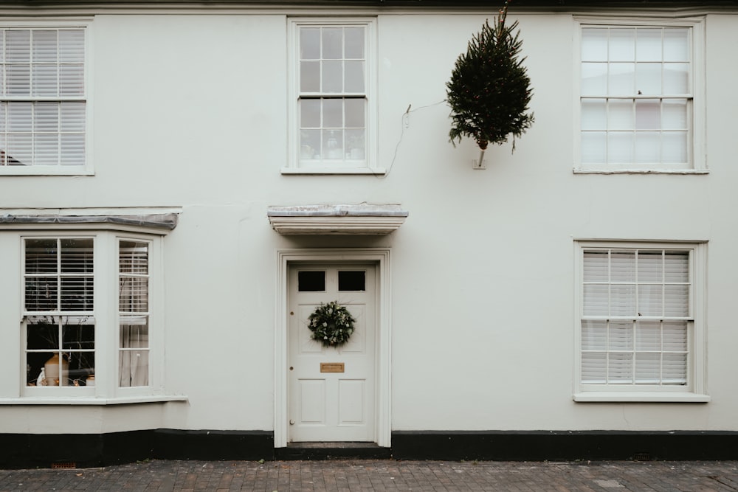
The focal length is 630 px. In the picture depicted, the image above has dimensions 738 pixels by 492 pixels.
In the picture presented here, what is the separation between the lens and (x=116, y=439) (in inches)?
297

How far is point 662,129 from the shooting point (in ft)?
26.6

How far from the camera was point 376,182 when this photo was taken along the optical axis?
7.89 m

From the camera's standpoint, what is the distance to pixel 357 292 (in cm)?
816

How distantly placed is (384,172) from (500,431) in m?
3.53

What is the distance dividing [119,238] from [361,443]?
12.9 feet

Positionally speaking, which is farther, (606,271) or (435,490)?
(606,271)

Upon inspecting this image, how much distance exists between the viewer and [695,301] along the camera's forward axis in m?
7.96

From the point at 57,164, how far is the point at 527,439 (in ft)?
22.4

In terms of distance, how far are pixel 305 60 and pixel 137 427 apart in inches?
197

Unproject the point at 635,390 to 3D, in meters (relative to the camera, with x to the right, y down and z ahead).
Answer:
(3.38, 1.83, 7.97)

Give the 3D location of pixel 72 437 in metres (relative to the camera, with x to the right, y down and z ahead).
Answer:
(-3.51, 2.27, 7.46)

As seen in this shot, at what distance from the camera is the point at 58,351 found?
7.55 m

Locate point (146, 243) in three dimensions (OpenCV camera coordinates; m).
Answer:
(-2.76, -0.04, 7.82)

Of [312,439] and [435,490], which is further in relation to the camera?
[312,439]

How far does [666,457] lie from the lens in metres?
7.85

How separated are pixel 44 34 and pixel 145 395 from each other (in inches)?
186

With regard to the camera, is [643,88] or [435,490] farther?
[643,88]

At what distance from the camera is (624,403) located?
310 inches

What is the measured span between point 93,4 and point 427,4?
417 centimetres

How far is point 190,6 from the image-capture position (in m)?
7.88
